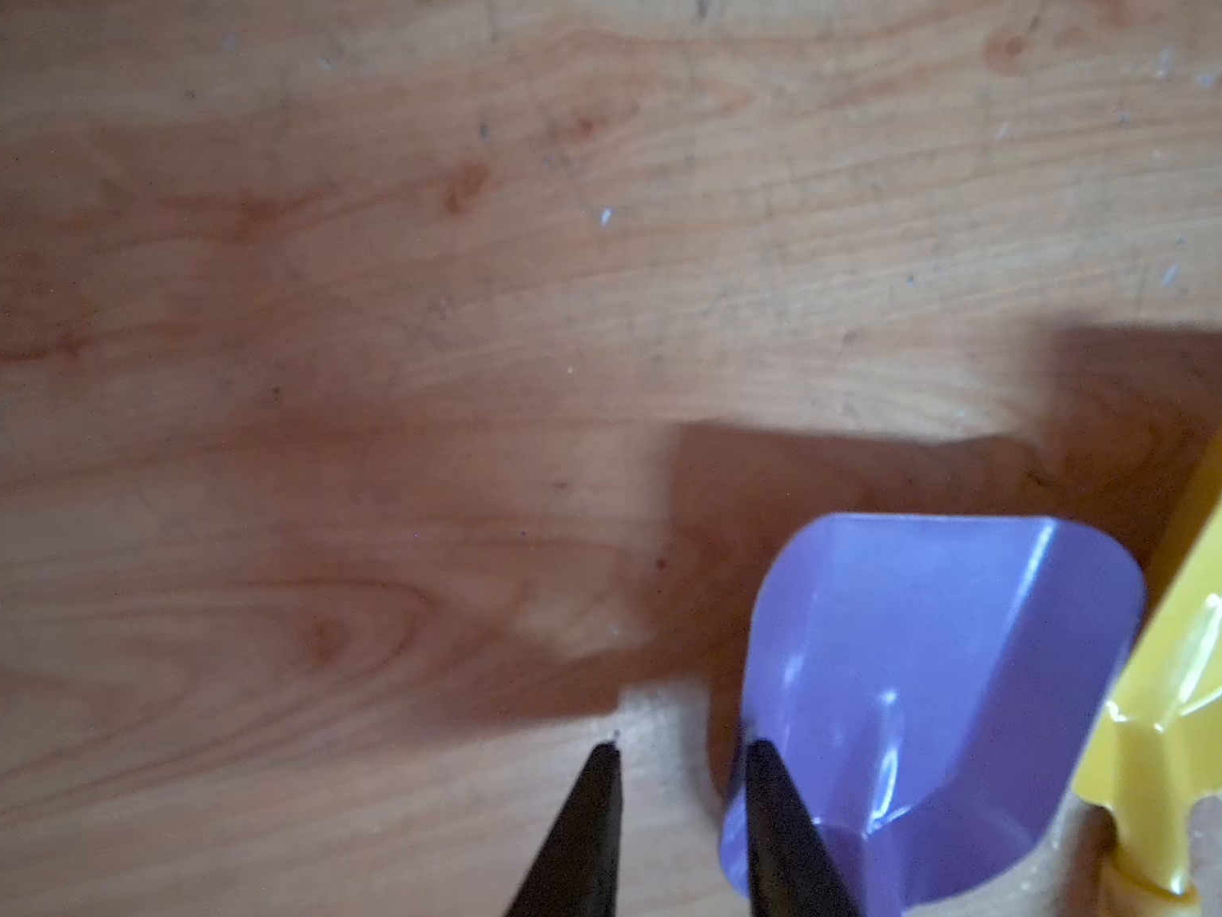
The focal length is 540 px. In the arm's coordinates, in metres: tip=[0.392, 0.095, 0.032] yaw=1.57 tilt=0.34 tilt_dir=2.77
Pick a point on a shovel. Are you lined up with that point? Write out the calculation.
Shovel: at (944, 634)
Where the gripper would land: (670, 717)
Offset right in the picture ≈ 0.052 m
Offset up in the picture ≈ 0.018 m
Picture right, in the arm's axes = (cos(yaw), sin(yaw)) = (cos(1.57), sin(1.57)) = (0.001, 1.000)
Picture up, in the arm's axes = (-sin(yaw), cos(yaw)) = (-1.000, 0.001)
Move = offset right × picture right + offset up × picture up = 0.052 × (0.001, 1.000) + 0.018 × (-1.000, 0.001) = (-0.018, 0.052) m
New position = tip + move = (0.392, 0.095) + (-0.018, 0.052) = (0.374, 0.147) m
Distance to move = √((-0.018)² + 0.052²) = 0.055 m
Lined up (within 0.02 m)? 0.055 ≥ 0.02, so no
